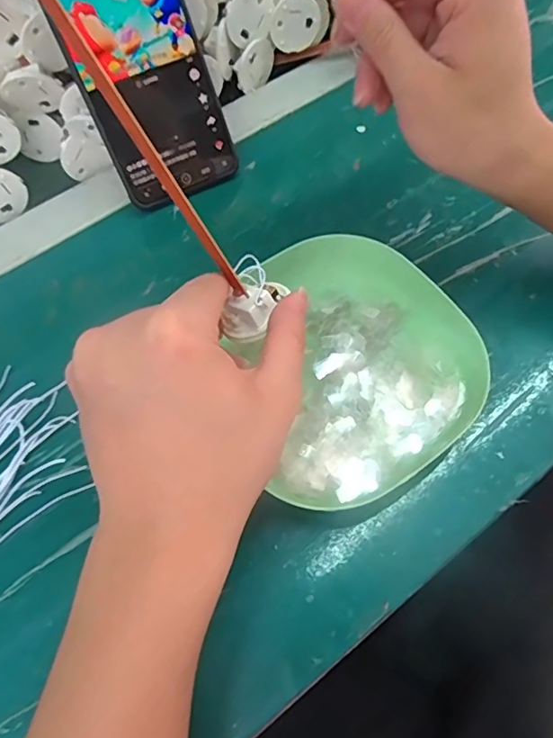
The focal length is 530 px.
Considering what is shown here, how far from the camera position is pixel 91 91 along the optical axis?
32.5cm

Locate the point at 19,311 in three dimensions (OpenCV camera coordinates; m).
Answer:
(-0.156, -0.035, 0.335)

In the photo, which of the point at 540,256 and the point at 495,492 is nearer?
the point at 495,492

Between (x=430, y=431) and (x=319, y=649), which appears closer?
(x=319, y=649)

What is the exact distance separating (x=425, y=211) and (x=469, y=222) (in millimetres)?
30

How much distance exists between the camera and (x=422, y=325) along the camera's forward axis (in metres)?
0.304

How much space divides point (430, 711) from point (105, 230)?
41.5 centimetres

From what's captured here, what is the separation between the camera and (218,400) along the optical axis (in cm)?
19.9

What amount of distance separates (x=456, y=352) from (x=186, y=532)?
17.5cm

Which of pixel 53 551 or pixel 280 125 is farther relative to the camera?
pixel 280 125

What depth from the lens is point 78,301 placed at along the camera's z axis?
339 millimetres

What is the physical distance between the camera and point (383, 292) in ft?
1.039

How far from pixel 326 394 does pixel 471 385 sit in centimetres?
7.7

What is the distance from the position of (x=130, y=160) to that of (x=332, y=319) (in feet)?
0.543

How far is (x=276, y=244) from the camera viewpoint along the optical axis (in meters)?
0.360

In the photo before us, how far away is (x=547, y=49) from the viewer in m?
0.420

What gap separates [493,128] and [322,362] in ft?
0.469

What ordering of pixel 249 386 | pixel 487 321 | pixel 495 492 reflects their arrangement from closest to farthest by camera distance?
pixel 249 386 < pixel 495 492 < pixel 487 321

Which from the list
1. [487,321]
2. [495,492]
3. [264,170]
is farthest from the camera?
[264,170]

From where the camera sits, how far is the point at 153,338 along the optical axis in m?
0.186

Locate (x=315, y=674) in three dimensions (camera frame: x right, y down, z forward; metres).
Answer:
(0.018, 0.139, 0.239)

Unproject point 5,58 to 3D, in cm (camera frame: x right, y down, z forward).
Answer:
(-17.4, -20.0, 35.7)

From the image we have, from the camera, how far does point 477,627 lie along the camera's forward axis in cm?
41.9
